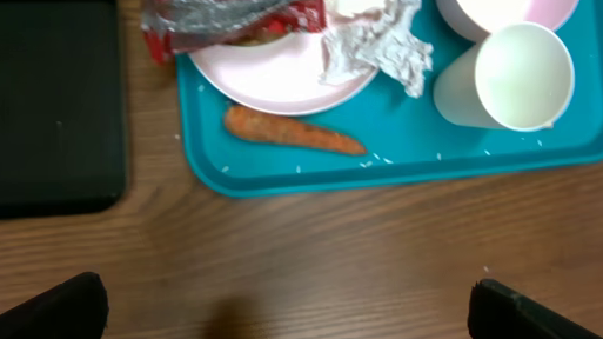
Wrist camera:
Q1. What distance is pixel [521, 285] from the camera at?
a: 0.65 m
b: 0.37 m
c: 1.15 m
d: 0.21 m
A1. b

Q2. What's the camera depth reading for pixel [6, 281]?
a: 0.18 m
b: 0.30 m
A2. b

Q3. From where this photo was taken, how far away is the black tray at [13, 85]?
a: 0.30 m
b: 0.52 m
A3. a

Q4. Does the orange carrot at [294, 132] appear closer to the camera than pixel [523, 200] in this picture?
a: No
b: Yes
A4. b

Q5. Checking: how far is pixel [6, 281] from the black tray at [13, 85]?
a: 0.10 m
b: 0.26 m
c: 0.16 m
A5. c

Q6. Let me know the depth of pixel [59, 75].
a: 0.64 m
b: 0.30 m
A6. b

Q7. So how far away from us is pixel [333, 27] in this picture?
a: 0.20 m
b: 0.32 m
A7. b

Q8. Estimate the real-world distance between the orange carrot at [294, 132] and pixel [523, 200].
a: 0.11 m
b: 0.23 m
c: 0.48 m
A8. b

